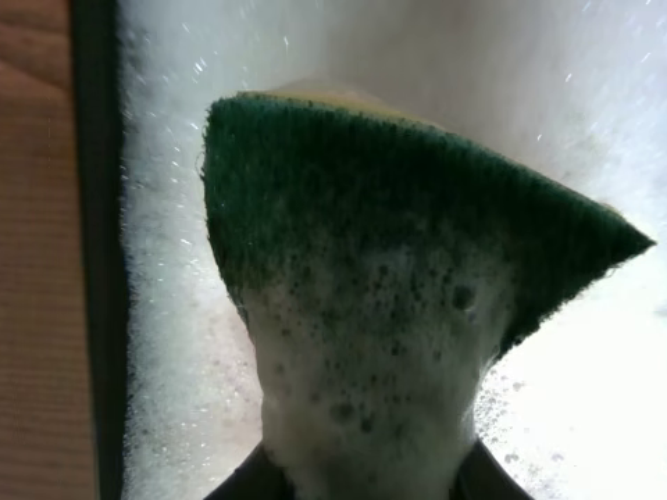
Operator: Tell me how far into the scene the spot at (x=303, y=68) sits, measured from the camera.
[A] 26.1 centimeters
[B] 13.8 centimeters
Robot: [B] 13.8 centimeters
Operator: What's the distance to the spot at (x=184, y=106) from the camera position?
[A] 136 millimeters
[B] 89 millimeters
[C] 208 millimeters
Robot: [A] 136 millimeters
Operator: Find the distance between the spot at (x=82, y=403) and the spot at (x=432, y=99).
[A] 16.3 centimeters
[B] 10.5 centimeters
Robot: [A] 16.3 centimeters
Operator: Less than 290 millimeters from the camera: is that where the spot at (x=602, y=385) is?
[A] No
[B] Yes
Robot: [B] Yes
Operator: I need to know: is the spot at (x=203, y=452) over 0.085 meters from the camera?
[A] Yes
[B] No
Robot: [A] Yes
